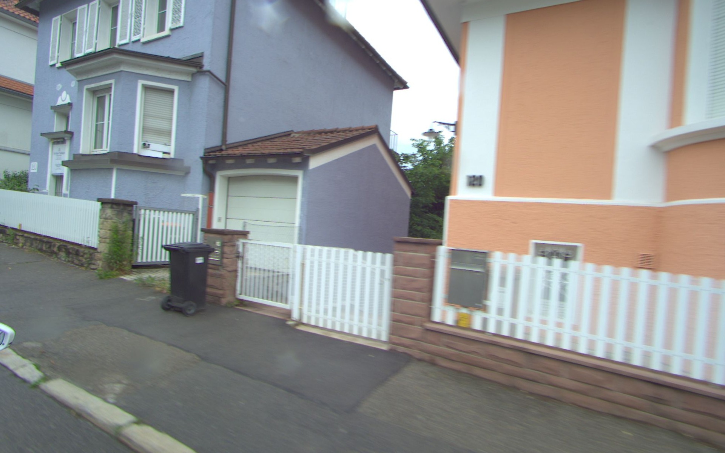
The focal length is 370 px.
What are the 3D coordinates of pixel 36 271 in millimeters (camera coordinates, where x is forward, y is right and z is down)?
(6757, -5948, 608)

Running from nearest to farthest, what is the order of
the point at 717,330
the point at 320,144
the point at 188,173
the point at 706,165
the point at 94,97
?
1. the point at 717,330
2. the point at 706,165
3. the point at 320,144
4. the point at 188,173
5. the point at 94,97

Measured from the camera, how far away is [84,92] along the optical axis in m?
9.42

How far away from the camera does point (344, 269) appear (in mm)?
4665

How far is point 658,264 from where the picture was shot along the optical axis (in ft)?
15.2

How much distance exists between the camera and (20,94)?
54.9 feet

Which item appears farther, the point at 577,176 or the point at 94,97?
the point at 94,97

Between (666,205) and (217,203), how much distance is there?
8387mm

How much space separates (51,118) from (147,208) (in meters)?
8.32

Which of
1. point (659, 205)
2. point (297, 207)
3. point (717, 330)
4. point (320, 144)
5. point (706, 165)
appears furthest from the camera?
point (320, 144)

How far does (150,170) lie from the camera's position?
28.9 feet

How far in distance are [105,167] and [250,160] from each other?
11.9ft

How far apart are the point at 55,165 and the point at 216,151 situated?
23.8 ft

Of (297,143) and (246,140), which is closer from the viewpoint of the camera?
(297,143)

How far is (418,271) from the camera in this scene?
4.06 metres

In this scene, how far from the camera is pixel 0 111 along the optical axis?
16685 mm

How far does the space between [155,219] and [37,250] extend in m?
3.12

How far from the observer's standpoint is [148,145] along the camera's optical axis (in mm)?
8974

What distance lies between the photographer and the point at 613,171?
494cm

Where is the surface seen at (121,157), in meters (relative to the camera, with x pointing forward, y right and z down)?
(8.66, -5.65, -1.78)

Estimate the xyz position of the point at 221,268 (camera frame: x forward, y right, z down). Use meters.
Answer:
(5.53, -2.11, 0.45)

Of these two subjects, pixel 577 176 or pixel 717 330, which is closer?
pixel 717 330

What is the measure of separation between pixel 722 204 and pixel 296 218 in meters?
6.64
